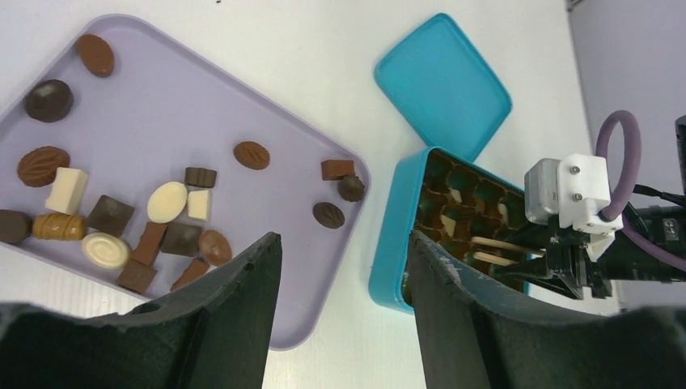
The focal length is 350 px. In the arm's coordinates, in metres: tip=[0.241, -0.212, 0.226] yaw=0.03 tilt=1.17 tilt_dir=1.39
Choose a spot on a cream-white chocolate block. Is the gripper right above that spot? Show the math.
Cream-white chocolate block: pixel (63, 202)
Spot straight below the gripper: (250, 263)
Error right in the image ≈ -0.147 m
Error up in the image ≈ 0.042 m
Image right, in the arm's axes = (cos(yaw), sin(yaw)) = (cos(0.03), sin(0.03)) = (1.000, 0.030)
Image up, in the arm's axes = (-sin(yaw), cos(yaw)) = (-0.030, 1.000)
Move = error right × image right + error up × image up = -0.147 × (1.000, 0.030) + 0.042 × (-0.030, 1.000) = (-0.148, 0.038) m
New position = tip + move = (0.241, -0.212) + (-0.148, 0.038) = (0.093, -0.174) m
Length of the move = √((-0.148)² + 0.038²) = 0.153 m
Lined up (within 0.02 m)? 0.153 ≥ 0.02, so no
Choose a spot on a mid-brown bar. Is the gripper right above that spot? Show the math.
Mid-brown bar: pixel (146, 251)
Spot straight below the gripper: (250, 263)
Error right in the image ≈ -0.087 m
Error up in the image ≈ 0.008 m
Image right, in the arm's axes = (cos(yaw), sin(yaw)) = (cos(0.03), sin(0.03)) = (1.000, 0.030)
Image up, in the arm's axes = (-sin(yaw), cos(yaw)) = (-0.030, 1.000)
Move = error right × image right + error up × image up = -0.087 × (1.000, 0.030) + 0.008 × (-0.030, 1.000) = (-0.087, 0.005) m
New position = tip + move = (0.241, -0.212) + (-0.087, 0.005) = (0.154, -0.207) m
Length of the move = √((-0.087)² + 0.005²) = 0.087 m
Lined up (within 0.02 m)? 0.087 ≥ 0.02, so no
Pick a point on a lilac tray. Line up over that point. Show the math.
Lilac tray: pixel (160, 119)
Spot straight below the gripper: (250, 263)
Error right in the image ≈ -0.090 m
Error up in the image ≈ 0.130 m
Image right, in the arm's axes = (cos(yaw), sin(yaw)) = (cos(0.03), sin(0.03)) = (1.000, 0.030)
Image up, in the arm's axes = (-sin(yaw), cos(yaw)) = (-0.030, 1.000)
Move = error right × image right + error up × image up = -0.090 × (1.000, 0.030) + 0.130 × (-0.030, 1.000) = (-0.094, 0.127) m
New position = tip + move = (0.241, -0.212) + (-0.094, 0.127) = (0.147, -0.085) m
Length of the move = √((-0.094)² + 0.127²) = 0.158 m
Lined up already (within 0.02 m)? 0.158 ≥ 0.02, so no
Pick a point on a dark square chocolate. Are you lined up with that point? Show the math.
Dark square chocolate: pixel (110, 215)
Spot straight below the gripper: (250, 263)
Error right in the image ≈ -0.116 m
Error up in the image ≈ 0.035 m
Image right, in the arm's axes = (cos(yaw), sin(yaw)) = (cos(0.03), sin(0.03)) = (1.000, 0.030)
Image up, in the arm's axes = (-sin(yaw), cos(yaw)) = (-0.030, 1.000)
Move = error right × image right + error up × image up = -0.116 × (1.000, 0.030) + 0.035 × (-0.030, 1.000) = (-0.117, 0.032) m
New position = tip + move = (0.241, -0.212) + (-0.117, 0.032) = (0.124, -0.180) m
Length of the move = √((-0.117)² + 0.032²) = 0.121 m
Lined up (within 0.02 m)? 0.121 ≥ 0.02, so no
